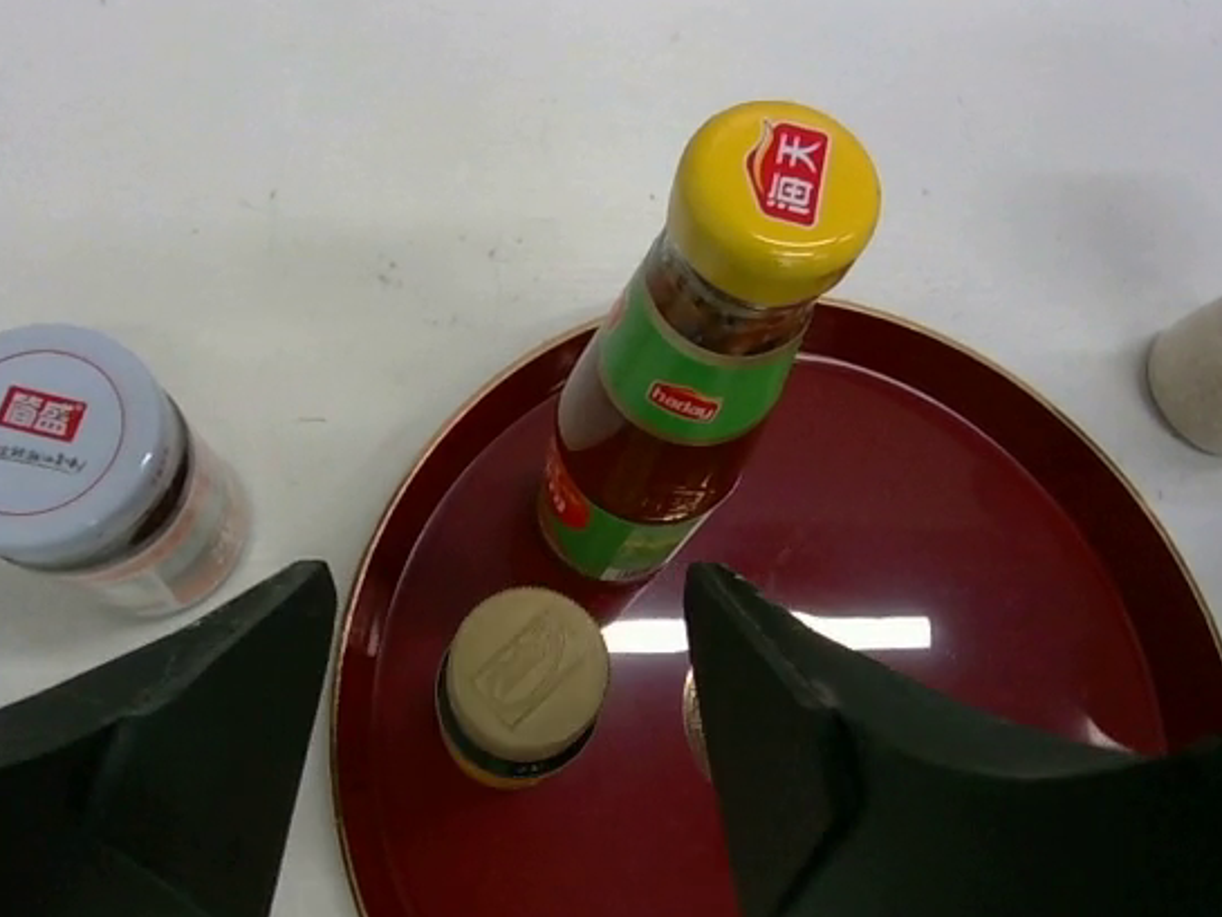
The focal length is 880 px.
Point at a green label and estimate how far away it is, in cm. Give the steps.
Position in the image: (687, 393)
Edge pixels: (602, 334), (767, 410)
Span in the image = √((767 - 602)² + (410 - 334)²) = 182 px
Actual span ≈ 3.8 cm
Depth = focal length × actual span / span in the image = 880 × 3.8 / 182 = 18.4 cm
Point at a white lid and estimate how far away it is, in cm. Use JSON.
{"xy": [48, 438], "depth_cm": 21.7}
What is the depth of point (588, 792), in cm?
28.7
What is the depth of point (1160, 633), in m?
0.31
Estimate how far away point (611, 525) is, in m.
0.24
